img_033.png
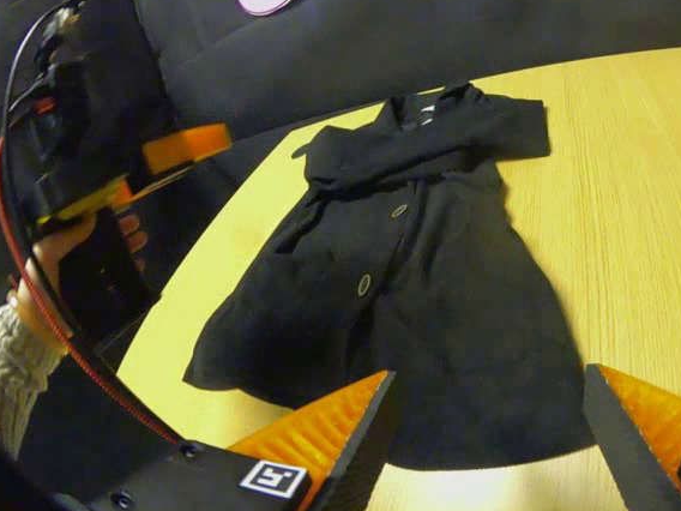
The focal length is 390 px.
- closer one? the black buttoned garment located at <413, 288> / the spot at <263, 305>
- the black buttoned garment located at <413, 288>
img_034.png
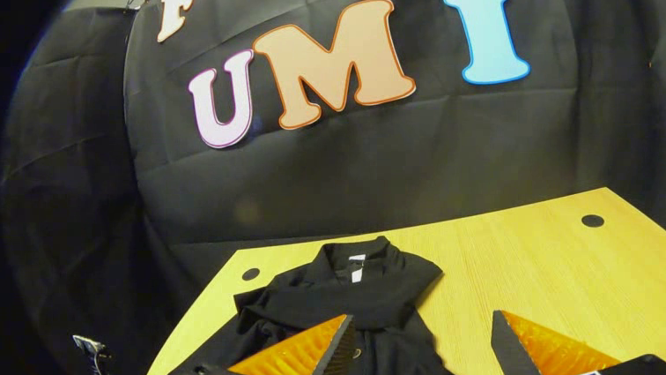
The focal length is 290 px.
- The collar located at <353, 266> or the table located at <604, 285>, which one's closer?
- the table
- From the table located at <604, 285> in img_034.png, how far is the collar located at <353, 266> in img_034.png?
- 0.479 m
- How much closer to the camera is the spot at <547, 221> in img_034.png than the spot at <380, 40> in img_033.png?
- 0.233 m
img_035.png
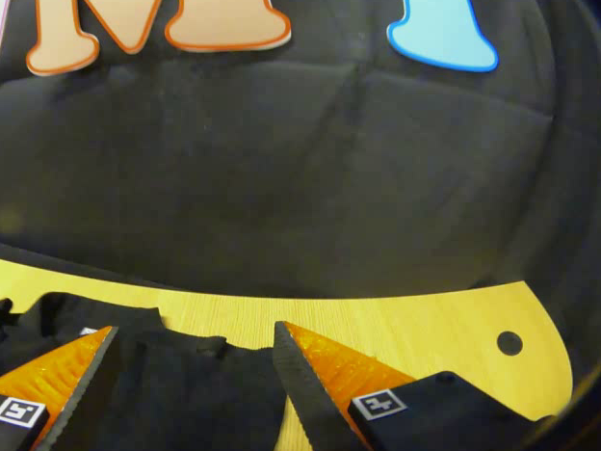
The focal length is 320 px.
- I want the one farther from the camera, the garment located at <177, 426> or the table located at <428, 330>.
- the table
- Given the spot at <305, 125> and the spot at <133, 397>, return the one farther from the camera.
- the spot at <305, 125>
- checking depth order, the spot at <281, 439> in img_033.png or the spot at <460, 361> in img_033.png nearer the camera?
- the spot at <281, 439> in img_033.png
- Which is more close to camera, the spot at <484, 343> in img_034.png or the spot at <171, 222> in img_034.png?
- the spot at <484, 343> in img_034.png
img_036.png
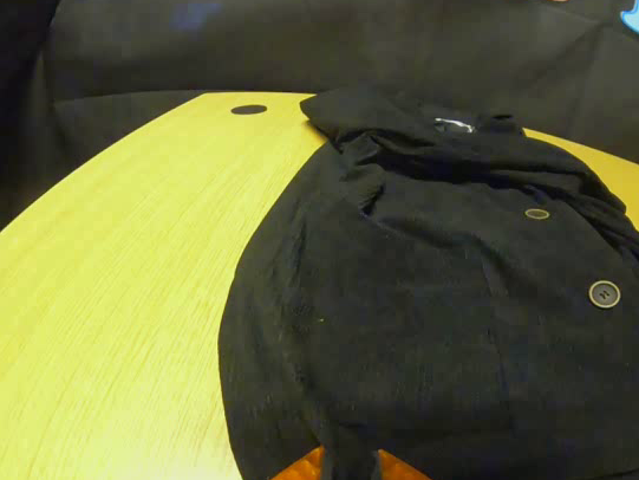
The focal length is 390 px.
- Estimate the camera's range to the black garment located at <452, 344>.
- 0.152 m
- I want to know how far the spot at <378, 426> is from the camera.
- 0.125 m
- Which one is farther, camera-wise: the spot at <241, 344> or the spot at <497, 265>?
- the spot at <497, 265>
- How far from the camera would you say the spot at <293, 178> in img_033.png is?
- 0.681 m
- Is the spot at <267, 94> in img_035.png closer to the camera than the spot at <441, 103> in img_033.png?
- yes
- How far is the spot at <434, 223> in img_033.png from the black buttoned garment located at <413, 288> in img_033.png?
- 0.084 m
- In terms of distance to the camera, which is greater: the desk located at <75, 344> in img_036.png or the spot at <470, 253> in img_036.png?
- the spot at <470, 253> in img_036.png
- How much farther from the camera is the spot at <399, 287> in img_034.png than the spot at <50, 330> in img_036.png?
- 0.287 m
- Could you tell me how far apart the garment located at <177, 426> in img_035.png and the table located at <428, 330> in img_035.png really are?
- 0.312 m
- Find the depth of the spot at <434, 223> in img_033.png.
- 0.370 m
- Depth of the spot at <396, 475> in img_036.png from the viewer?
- 0.096 m
